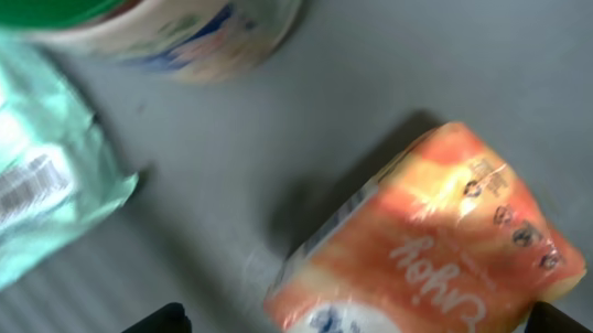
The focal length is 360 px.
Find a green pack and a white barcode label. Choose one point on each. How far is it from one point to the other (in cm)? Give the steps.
Green pack: pixel (55, 185), depth ≈ 10.9 cm
White barcode label: pixel (31, 188), depth ≈ 10.9 cm
Gap across the image ≈ 0.7 cm
Depth gap = 10.9 − 10.9 = 0.0 cm
Total distance = √(gap across the image² + depth gap²) = √(0.7² + 0.0²) = 0.7 cm
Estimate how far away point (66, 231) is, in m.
0.120
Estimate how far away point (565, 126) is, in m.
0.106
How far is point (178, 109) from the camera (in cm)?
12.2
